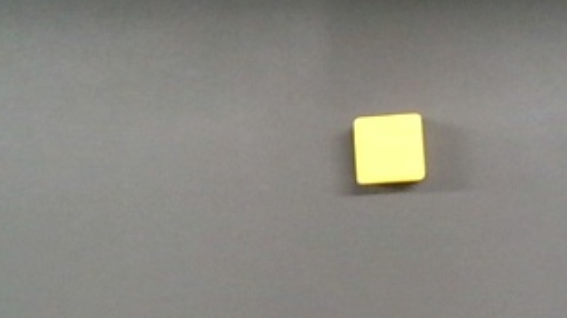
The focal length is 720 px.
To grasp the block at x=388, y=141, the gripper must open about 0.05m.
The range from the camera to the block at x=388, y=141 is 0.54m.
